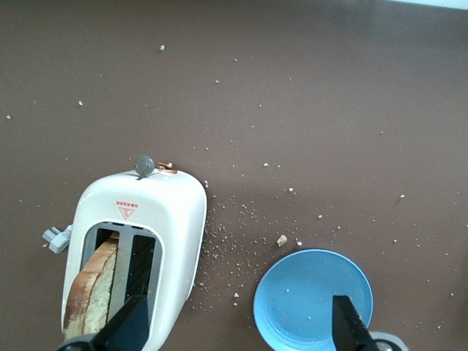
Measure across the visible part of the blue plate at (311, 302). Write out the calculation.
Actual span ~ 19.7 cm
Edges: (269, 345), (354, 263)
Span in pixels = sqrt((354 - 269)**2 + (345 - 263)**2) = 118 px
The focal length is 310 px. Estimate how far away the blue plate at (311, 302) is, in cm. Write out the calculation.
Depth = focal length * actual span / span in pixels = 310 * 19.7 / 118 = 51.8 cm
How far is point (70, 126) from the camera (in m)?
0.49
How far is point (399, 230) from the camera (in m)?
0.53
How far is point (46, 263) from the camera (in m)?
0.51
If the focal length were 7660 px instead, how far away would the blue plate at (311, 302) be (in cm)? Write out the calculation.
Depth = focal length * actual span / span in pixels = 7660 * 19.7 / 118 = 1278.8 cm
